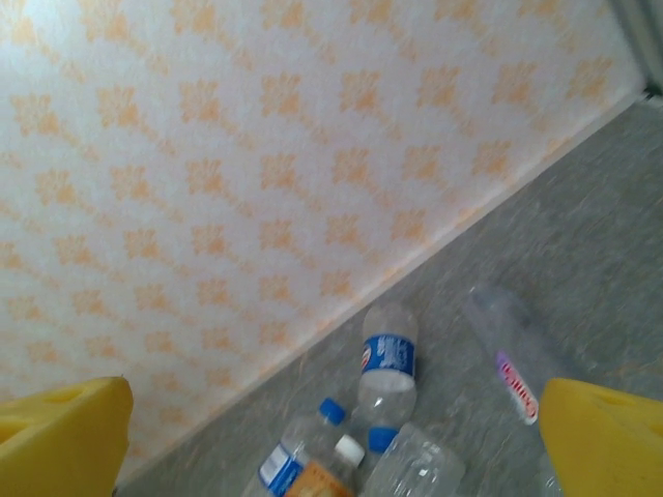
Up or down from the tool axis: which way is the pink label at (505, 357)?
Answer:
down
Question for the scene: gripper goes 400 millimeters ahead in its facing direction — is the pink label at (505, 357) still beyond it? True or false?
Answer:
false
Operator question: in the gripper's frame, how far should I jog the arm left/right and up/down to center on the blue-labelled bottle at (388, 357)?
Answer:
right by 56 millimeters, down by 221 millimeters
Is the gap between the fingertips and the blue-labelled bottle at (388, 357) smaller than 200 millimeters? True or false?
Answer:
false
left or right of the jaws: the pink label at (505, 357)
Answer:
right
